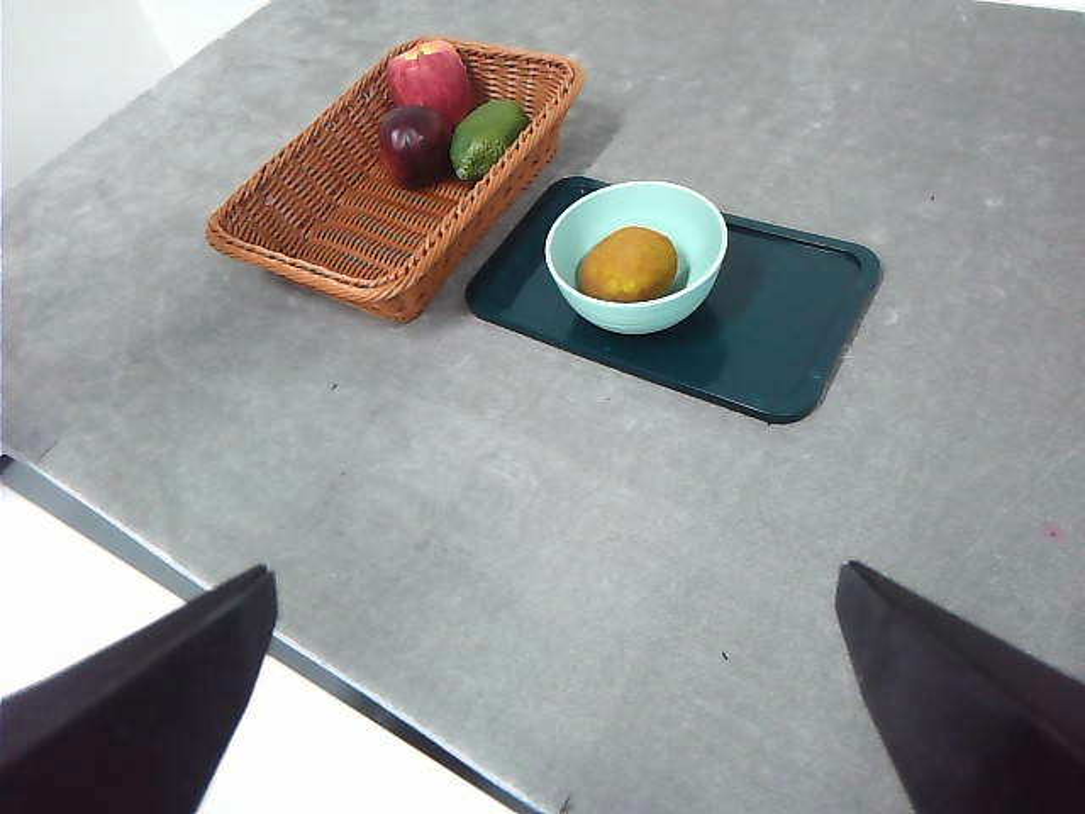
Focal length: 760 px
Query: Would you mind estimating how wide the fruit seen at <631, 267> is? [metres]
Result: Close to 0.066 metres.
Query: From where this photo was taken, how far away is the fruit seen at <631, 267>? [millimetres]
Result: The camera is 509 millimetres from the fruit seen at <631, 267>.
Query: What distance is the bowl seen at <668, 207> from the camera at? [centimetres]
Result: About 54.1 centimetres from the camera.
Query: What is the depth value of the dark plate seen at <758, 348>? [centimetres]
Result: 50.7 centimetres or so.
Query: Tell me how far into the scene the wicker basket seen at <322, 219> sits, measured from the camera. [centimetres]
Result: 64.9 centimetres or so.
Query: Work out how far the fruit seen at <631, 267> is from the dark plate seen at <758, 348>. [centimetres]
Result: The distance is about 10.0 centimetres.
